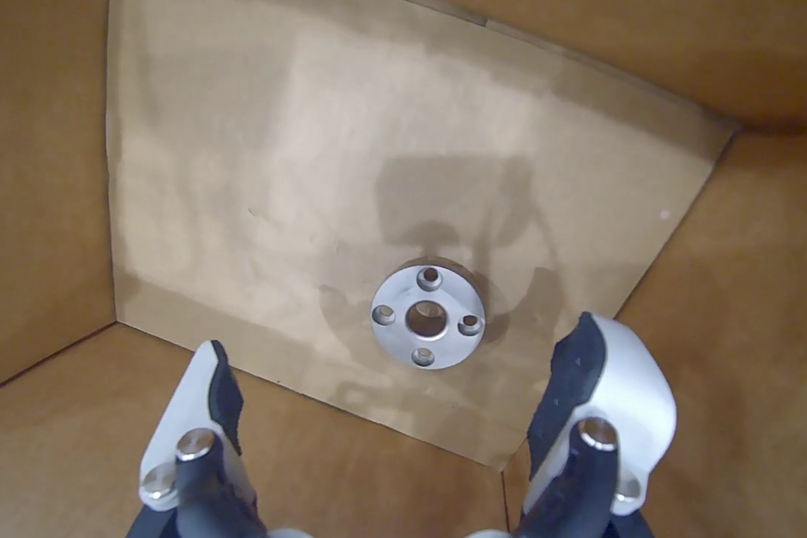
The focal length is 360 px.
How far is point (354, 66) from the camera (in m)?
0.150
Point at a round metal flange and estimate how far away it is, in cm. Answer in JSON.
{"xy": [427, 314], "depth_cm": 17.9}
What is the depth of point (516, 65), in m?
0.139
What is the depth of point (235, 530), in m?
0.064
